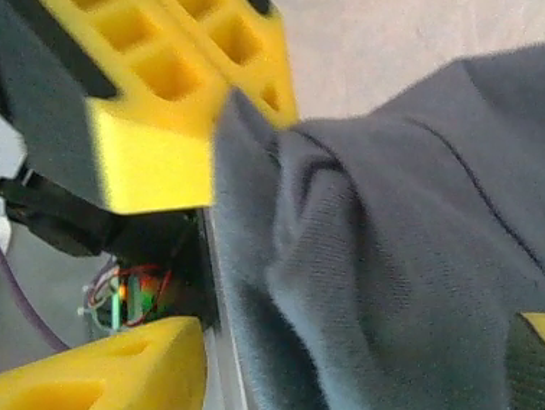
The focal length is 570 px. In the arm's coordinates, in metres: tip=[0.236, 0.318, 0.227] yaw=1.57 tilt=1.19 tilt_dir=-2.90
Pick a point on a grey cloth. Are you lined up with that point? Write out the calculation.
Grey cloth: pixel (469, 260)
Going straight down, the gripper lands at: (383, 360)
Error right in the image ≈ 0.013 m
Error up in the image ≈ 0.022 m
Image right, in the arm's axes = (cos(yaw), sin(yaw)) = (cos(1.57), sin(1.57)) = (0.001, 1.000)
Image up, in the arm's axes = (-sin(yaw), cos(yaw)) = (-1.000, 0.001)
Move = error right × image right + error up × image up = 0.013 × (0.001, 1.000) + 0.022 × (-1.000, 0.001) = (-0.022, 0.013) m
Target = tip + move = (0.236, 0.318) + (-0.022, 0.013) = (0.214, 0.331) m
Distance to move = √((-0.022)² + 0.013²) = 0.026 m
Lined up (within 0.02 m)? 0.026 ≥ 0.02, so no
